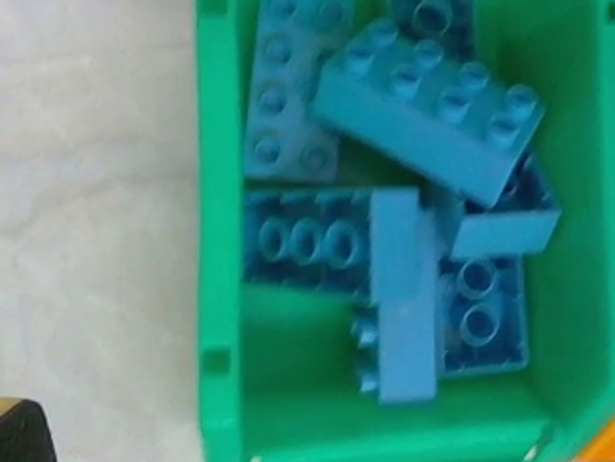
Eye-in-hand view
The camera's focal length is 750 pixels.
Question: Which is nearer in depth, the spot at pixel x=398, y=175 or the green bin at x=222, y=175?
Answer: The green bin at x=222, y=175

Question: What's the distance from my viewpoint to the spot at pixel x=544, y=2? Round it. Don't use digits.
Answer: Twenty-three centimetres

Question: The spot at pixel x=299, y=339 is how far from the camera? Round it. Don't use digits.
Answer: Twenty-seven centimetres

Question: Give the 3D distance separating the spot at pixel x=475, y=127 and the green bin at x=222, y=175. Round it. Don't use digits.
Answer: Seven centimetres

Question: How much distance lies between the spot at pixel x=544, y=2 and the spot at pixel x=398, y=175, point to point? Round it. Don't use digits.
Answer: Eight centimetres

